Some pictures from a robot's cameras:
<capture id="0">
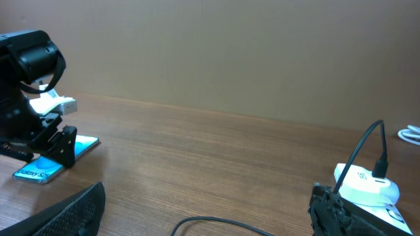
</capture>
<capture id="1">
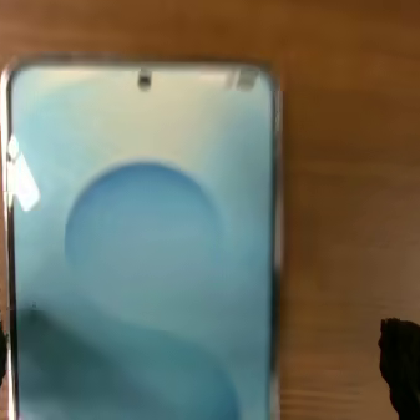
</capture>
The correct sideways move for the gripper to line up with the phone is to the left.
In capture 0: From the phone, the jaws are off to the right as seen in the photo.
